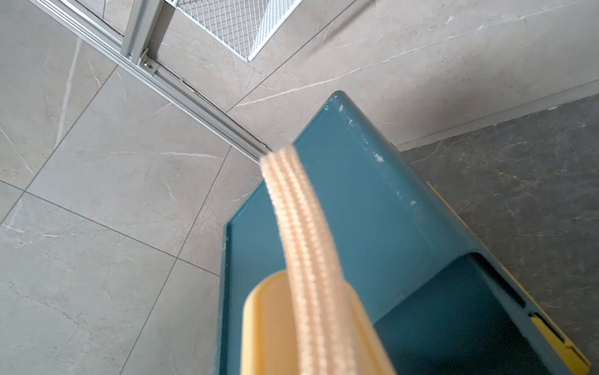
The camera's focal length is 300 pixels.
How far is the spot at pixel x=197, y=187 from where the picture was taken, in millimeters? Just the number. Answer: 675
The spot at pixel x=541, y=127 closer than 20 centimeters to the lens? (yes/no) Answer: No.
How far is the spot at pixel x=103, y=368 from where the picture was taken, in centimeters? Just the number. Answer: 53.6
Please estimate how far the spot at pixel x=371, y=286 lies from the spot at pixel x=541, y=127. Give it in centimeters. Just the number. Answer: 34.6
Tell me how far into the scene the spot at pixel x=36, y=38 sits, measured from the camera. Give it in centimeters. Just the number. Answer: 56.3
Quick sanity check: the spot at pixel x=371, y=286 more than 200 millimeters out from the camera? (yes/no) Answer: No.
